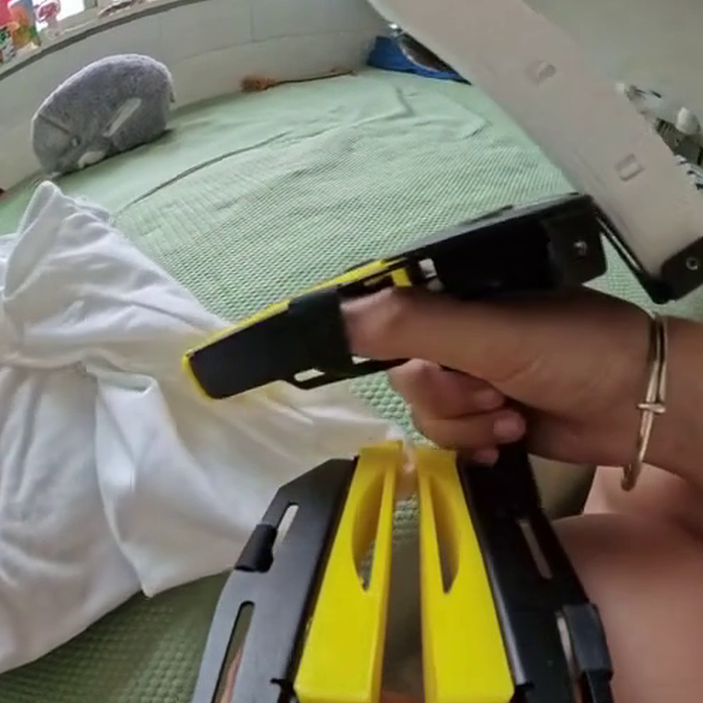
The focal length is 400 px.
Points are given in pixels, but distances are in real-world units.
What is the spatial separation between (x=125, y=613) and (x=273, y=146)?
2.947 feet

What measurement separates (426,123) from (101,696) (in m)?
1.11

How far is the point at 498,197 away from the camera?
22.98 inches

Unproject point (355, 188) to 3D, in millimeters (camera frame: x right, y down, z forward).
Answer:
(1, -261, 628)

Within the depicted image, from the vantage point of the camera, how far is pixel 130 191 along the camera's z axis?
30.09 inches

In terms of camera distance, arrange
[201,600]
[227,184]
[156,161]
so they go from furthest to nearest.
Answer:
[156,161] > [227,184] > [201,600]

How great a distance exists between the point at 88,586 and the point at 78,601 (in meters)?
0.01

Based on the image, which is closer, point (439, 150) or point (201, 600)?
point (201, 600)

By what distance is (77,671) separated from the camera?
0.19m

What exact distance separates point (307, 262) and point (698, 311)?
0.53m

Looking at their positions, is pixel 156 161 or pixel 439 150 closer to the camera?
pixel 439 150

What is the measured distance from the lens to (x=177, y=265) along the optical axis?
50.4 centimetres

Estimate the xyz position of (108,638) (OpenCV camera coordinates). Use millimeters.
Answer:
(-194, 193, 213)

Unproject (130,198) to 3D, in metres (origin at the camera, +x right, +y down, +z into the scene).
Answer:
(-0.435, -0.325, 0.728)

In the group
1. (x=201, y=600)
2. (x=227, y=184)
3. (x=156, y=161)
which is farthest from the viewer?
(x=156, y=161)

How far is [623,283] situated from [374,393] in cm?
34.7

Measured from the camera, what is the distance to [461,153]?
72.5 centimetres

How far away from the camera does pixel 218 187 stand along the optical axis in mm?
694

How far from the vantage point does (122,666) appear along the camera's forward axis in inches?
7.94

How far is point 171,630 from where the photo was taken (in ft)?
0.73

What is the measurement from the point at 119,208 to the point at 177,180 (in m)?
0.13

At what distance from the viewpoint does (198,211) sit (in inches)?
24.58
